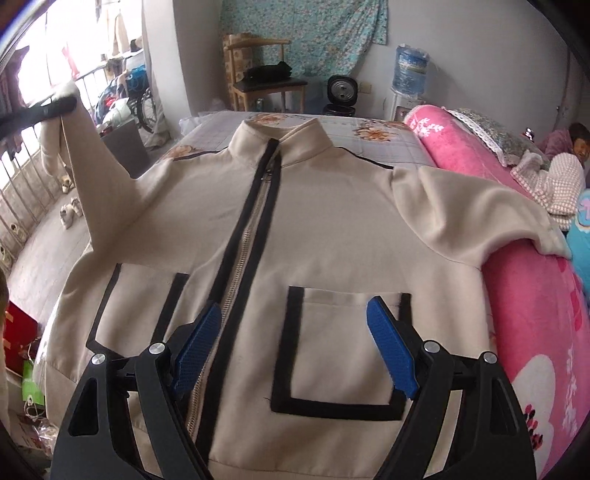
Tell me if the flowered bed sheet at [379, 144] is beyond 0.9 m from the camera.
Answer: No
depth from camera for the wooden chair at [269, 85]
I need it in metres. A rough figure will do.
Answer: 1.08 m
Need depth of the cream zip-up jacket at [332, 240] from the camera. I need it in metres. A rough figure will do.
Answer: 0.26 m
